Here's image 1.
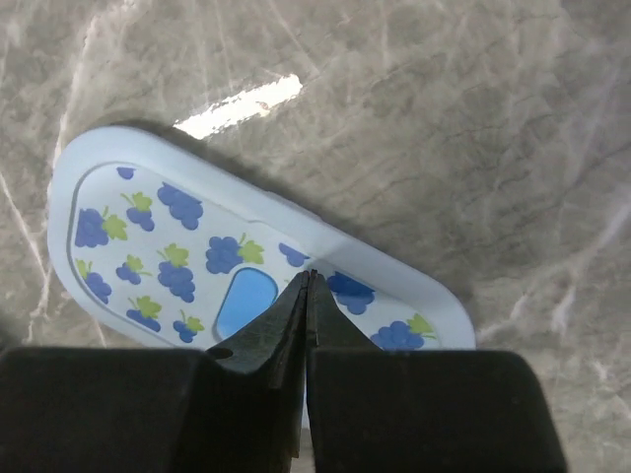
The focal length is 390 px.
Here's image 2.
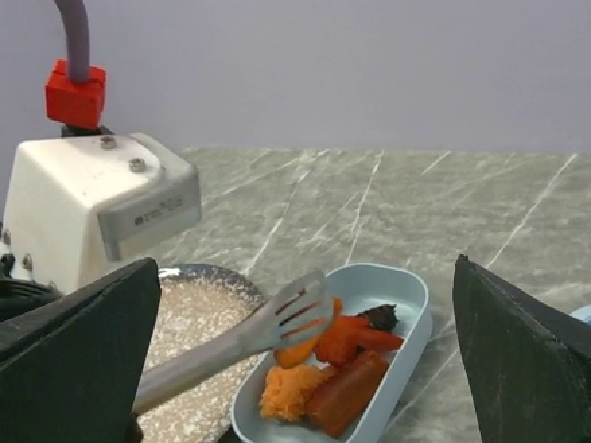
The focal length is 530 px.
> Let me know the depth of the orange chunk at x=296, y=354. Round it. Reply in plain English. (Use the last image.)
The orange chunk at x=296, y=354 sits about 0.36 m away.
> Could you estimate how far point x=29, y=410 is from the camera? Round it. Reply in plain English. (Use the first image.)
About 0.03 m from the camera.
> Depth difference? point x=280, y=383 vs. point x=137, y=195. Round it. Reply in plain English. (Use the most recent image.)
Close to 0.22 m.
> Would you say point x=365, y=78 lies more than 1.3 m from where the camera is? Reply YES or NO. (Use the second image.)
NO
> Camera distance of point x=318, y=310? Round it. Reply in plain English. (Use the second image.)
0.35 m.
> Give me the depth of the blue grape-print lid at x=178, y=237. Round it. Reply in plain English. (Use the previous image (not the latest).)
0.16 m from the camera.
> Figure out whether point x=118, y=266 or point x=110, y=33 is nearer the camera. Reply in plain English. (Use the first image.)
It looks like point x=110, y=33 is nearer.
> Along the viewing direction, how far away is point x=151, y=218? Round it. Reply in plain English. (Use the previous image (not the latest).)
0.16 m.
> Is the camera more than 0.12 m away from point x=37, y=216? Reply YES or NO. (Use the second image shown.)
YES
